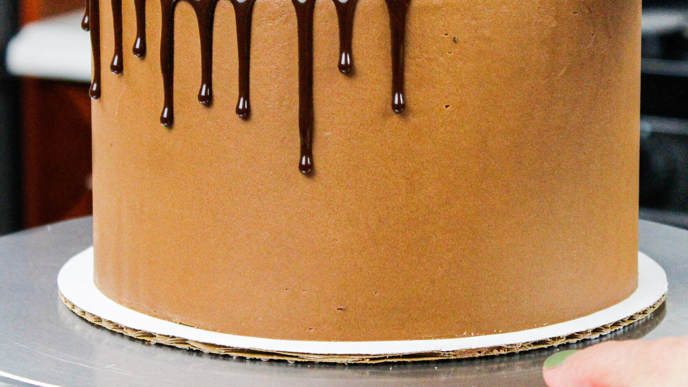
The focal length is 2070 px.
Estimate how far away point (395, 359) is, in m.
0.727
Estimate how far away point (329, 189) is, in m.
0.727
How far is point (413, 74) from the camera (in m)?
0.720
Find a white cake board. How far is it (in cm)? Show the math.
Location: (353, 352)
Opposite edges: (66, 301), (652, 310)
Size in pixels = √((652 - 66)² + (310 - 301)²) = 586 px
Actual size ≈ 21.3 cm
Distance from the camera = focal length · actual size / size in pixels = 2070 · 21.3 / 586 = 75.2 cm
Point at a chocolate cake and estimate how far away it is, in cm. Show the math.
Location: (364, 135)
Opposite edges: (94, 131), (634, 140)
Size in pixels = √((634 - 94)² + (140 - 131)²) = 540 px
Actual size ≈ 19.2 cm
Distance from the camera = focal length · actual size / size in pixels = 2070 · 19.2 / 540 = 73.6 cm
